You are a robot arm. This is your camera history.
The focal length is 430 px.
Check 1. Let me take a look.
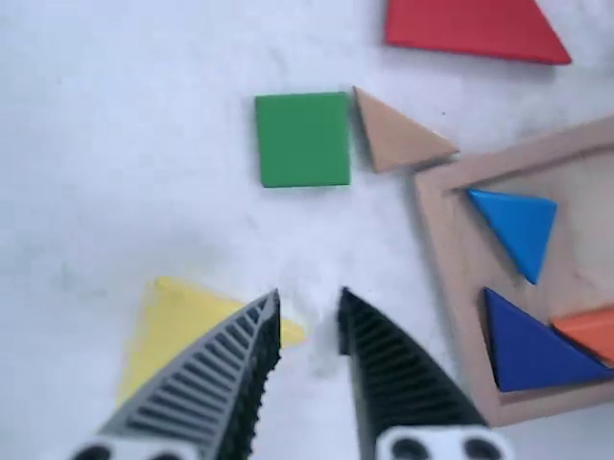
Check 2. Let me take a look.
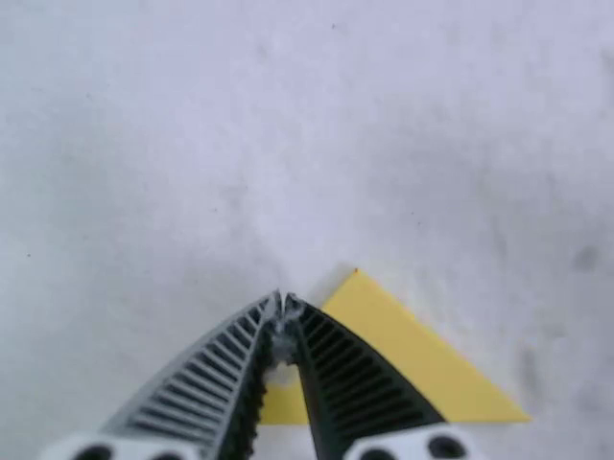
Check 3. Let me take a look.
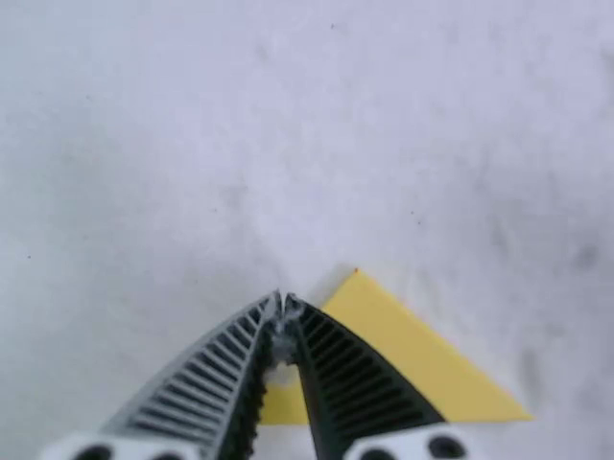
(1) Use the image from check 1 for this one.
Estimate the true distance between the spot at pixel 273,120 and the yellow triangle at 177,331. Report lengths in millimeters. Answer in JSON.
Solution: {"result_mm": 101}
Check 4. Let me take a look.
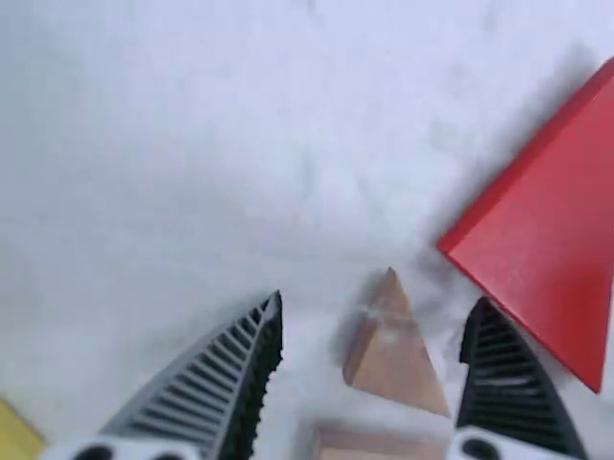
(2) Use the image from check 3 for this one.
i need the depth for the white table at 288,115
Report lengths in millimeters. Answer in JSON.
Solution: {"result_mm": 155}
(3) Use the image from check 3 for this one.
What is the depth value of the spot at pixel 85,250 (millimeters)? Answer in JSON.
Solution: {"result_mm": 166}
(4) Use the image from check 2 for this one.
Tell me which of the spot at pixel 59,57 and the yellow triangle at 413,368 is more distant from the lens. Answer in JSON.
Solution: {"result": "spot at pixel 59,57"}
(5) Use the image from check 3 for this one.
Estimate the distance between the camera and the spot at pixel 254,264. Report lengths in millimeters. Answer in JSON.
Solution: {"result_mm": 152}
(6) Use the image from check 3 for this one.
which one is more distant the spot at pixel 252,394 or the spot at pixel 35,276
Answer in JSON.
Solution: {"result": "spot at pixel 35,276"}
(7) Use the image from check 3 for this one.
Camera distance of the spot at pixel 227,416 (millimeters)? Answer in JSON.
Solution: {"result_mm": 85}
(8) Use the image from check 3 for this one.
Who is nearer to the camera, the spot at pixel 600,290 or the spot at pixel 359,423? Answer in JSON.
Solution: {"result": "spot at pixel 359,423"}
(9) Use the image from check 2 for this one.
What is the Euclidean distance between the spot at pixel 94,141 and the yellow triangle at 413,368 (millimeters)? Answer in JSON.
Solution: {"result_mm": 144}
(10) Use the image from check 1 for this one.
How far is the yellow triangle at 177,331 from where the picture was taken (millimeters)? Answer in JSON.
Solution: {"result_mm": 193}
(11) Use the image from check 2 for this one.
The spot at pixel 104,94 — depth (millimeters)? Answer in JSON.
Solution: {"result_mm": 171}
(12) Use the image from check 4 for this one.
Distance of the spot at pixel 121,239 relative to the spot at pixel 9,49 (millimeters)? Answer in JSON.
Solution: {"result_mm": 53}
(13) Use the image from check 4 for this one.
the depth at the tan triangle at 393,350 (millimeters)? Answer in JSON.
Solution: {"result_mm": 127}
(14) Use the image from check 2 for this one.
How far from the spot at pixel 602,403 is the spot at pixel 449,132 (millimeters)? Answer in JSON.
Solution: {"result_mm": 94}
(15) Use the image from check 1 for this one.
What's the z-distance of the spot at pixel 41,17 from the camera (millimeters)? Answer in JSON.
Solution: {"result_mm": 172}
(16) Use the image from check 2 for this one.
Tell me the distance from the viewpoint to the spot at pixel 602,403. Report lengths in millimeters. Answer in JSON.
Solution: {"result_mm": 128}
